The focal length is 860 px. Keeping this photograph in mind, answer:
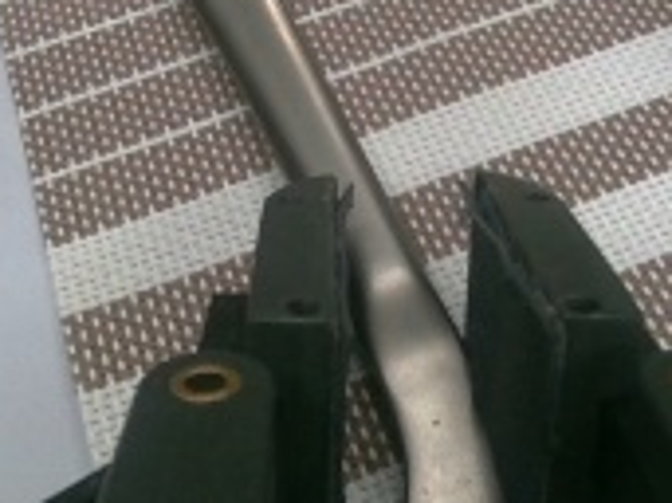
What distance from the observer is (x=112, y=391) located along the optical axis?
0.11 meters

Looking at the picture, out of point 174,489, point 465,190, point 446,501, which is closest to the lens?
point 174,489

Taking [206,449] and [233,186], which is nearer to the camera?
[206,449]

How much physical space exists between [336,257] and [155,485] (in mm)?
32

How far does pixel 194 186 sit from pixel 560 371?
0.220 feet

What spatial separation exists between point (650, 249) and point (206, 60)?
71mm

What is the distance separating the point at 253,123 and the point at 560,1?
0.05 meters

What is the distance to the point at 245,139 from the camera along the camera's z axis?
4.94 inches

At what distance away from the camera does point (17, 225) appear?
0.12 meters

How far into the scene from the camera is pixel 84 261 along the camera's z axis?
0.12 m

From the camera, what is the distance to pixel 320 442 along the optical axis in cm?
7.2

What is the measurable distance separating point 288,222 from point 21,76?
0.227ft

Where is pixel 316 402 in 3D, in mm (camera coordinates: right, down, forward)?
(-2, 12, 71)

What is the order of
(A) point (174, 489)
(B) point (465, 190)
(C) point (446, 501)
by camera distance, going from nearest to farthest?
(A) point (174, 489) < (C) point (446, 501) < (B) point (465, 190)

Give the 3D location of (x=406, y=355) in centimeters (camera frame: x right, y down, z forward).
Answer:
(0.8, 1.2, 10.3)

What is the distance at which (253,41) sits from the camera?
128mm

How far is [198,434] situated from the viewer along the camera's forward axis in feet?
0.20

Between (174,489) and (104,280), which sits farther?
(104,280)

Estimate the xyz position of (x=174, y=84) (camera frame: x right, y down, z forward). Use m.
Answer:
(-0.025, -0.026, 0.131)

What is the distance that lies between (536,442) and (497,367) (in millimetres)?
10

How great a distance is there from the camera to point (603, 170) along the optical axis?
0.12m

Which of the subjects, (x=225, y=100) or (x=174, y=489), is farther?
(x=225, y=100)

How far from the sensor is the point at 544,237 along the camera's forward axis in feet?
0.27
